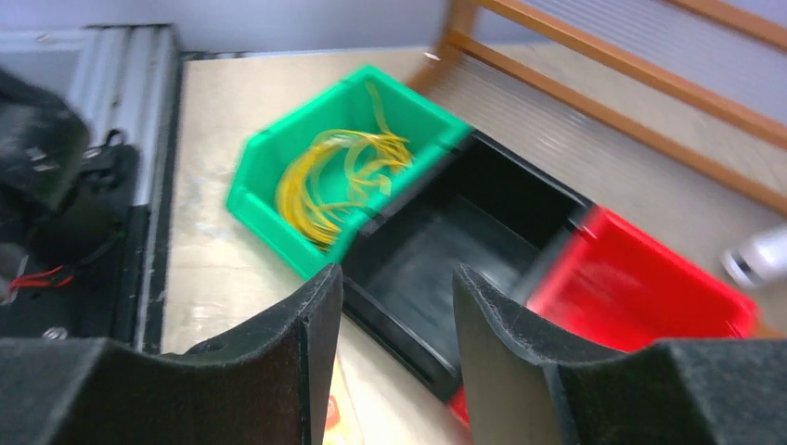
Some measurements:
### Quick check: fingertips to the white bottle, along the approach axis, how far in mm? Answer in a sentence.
Projected onto the approach axis, the distance from the fingertips to the white bottle comes to 110 mm.

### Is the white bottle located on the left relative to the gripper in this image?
No.

